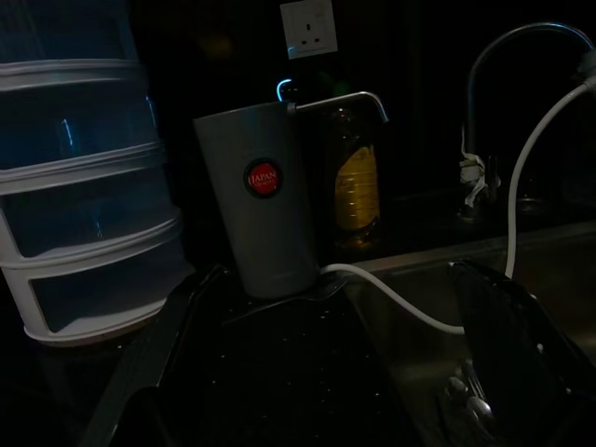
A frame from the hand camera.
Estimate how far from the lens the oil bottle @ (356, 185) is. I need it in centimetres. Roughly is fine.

~62 cm

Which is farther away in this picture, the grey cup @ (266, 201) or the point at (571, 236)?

the point at (571, 236)

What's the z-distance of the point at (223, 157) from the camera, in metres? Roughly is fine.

~0.44 m

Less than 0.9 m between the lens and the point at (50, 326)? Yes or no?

yes

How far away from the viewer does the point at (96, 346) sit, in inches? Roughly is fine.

~18 in

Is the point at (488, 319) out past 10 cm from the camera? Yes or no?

no

